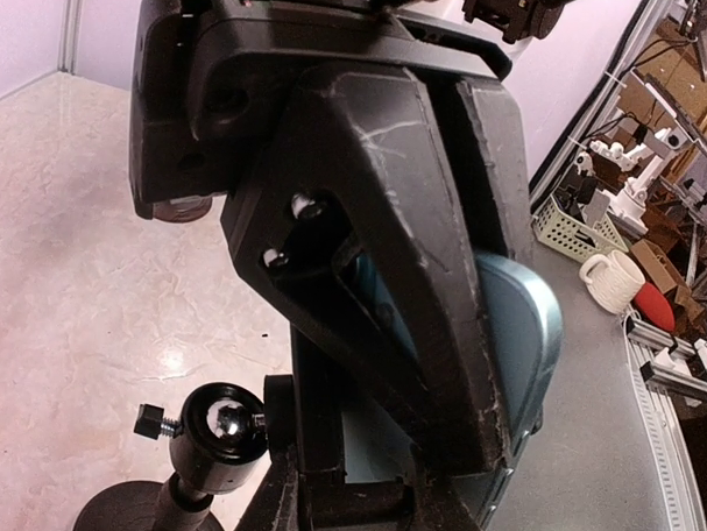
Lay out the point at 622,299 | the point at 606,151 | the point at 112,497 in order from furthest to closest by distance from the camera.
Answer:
1. the point at 606,151
2. the point at 622,299
3. the point at 112,497

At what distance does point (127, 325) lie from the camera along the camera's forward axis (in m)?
0.337

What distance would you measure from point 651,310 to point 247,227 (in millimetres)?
2083

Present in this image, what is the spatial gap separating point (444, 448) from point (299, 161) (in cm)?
6.1

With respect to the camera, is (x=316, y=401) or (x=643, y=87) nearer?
(x=316, y=401)

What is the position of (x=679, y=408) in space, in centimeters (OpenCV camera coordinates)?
(60.3, 26.3, 56.1)

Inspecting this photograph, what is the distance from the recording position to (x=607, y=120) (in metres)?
0.624

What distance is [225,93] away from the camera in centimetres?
6.0

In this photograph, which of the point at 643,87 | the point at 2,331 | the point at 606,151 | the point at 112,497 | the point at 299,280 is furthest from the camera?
the point at 606,151

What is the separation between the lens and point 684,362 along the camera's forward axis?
66.0 cm

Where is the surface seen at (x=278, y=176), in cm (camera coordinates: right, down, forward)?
(-1.4, -1.7, 7.5)

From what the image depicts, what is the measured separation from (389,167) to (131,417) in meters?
0.316

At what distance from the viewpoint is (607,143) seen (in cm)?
104.1

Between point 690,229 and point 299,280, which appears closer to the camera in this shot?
point 299,280

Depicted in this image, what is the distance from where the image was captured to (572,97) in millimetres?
636

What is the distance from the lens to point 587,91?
0.622 metres

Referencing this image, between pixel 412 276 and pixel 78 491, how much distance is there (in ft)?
1.007

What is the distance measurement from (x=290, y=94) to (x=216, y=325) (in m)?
0.347

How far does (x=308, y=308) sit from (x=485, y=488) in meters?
0.057

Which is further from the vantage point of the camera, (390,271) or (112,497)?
(112,497)

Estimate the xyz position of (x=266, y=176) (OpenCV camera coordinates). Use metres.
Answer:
(-0.017, -0.017, 0.078)

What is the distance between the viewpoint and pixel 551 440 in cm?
41.5

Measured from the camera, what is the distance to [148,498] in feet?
0.733
